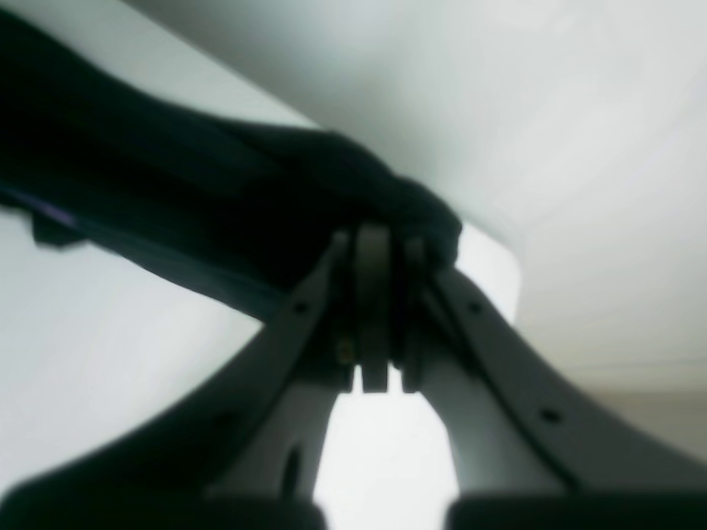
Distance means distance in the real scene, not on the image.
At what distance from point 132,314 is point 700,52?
635 millimetres

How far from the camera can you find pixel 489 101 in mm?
509

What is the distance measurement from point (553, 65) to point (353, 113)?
27.2 cm

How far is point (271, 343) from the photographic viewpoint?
0.245ft

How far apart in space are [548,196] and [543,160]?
0.074m

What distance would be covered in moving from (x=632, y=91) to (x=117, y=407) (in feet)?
2.069

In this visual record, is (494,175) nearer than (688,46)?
No

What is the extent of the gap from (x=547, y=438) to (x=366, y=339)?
0.175ft

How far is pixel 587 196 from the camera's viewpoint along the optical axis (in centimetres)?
57.8

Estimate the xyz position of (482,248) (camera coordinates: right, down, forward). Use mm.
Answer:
(219, -28, 686)

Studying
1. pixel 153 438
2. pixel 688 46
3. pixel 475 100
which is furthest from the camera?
pixel 475 100

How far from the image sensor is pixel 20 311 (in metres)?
0.407

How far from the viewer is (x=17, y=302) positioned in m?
0.408

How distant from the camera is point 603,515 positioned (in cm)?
3.4

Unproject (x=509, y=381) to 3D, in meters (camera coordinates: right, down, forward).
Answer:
(0.024, 0.018, 0.061)

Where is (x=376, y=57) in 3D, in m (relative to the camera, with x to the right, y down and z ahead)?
(0.030, -0.258, 0.515)

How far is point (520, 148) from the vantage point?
55.3cm

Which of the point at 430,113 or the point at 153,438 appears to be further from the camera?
the point at 430,113

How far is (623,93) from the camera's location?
442 millimetres

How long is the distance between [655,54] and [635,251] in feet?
1.110

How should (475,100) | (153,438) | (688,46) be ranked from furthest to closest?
(475,100)
(688,46)
(153,438)

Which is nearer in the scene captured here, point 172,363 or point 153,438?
point 153,438

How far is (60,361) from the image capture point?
0.408 meters
